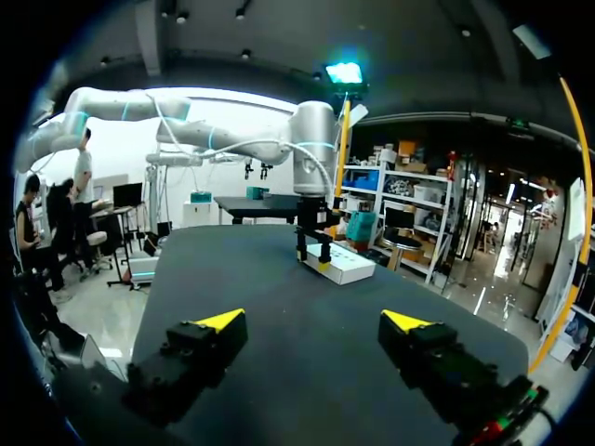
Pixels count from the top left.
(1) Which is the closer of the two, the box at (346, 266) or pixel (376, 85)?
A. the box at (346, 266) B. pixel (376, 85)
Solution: A
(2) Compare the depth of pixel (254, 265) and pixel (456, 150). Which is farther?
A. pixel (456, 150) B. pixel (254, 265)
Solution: A
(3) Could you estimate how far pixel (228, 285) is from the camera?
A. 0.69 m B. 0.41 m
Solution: B
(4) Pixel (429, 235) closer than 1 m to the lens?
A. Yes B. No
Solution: B
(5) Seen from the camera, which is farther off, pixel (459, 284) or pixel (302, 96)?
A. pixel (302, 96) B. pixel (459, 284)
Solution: A
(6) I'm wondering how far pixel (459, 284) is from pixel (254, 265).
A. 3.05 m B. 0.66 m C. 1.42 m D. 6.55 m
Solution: A
